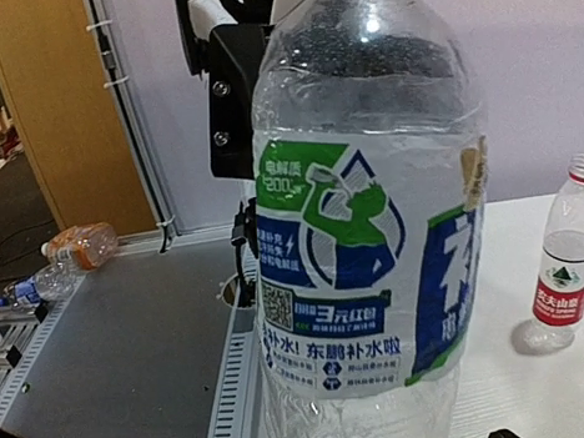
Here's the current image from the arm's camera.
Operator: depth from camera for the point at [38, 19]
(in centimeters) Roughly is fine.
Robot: It's roughly 118 cm from the lens.
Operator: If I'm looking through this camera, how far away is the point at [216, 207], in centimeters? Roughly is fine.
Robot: It's 84 cm away.
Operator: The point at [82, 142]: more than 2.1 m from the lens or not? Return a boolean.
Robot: False
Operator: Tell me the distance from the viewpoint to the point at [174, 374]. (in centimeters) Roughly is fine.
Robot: I'd say 52 cm.
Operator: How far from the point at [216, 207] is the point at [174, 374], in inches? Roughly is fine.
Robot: About 15 in apart.
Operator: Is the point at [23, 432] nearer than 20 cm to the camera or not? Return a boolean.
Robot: False
